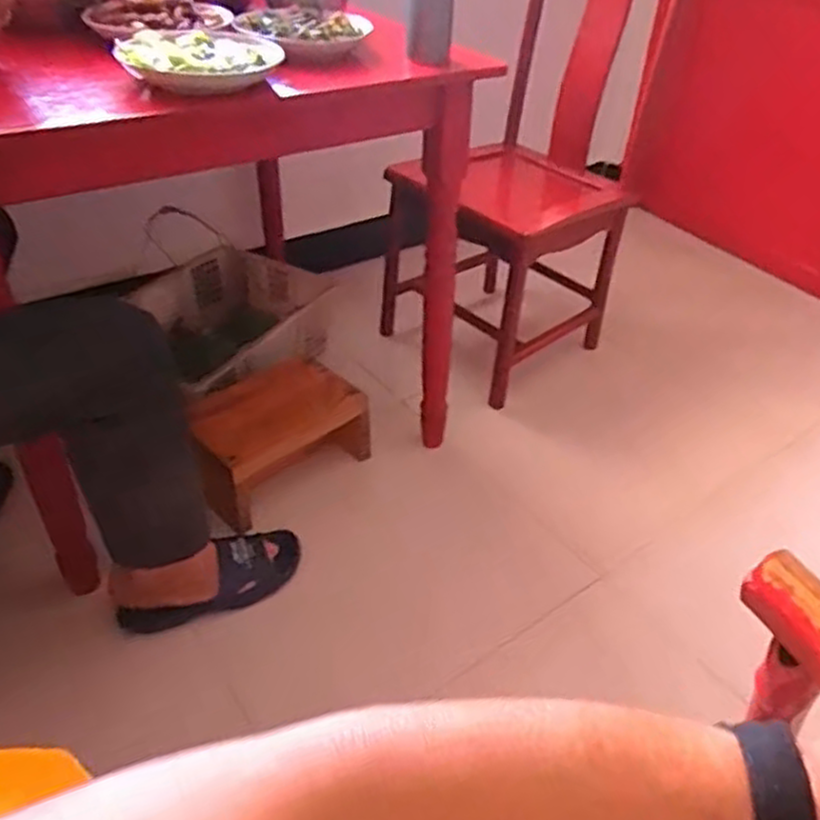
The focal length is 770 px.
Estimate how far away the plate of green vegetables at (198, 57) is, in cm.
89.7
